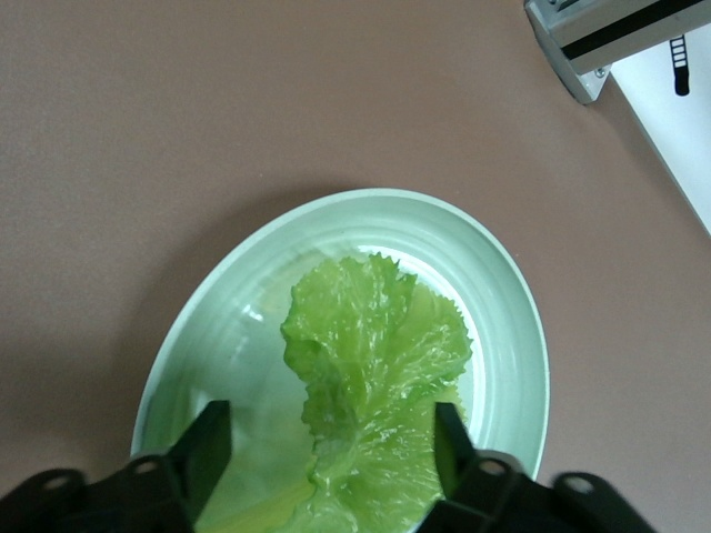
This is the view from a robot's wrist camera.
To line the green plate located at <521, 334> up with the gripper, the robot's other arm would have to move it in this image to the left.
On the horizontal axis of the image, the gripper is positioned relative to the lettuce located at <378, 355> on the left.
Gripper direction (vertical, image) to get away from the green plate located at <521, 334>: down.
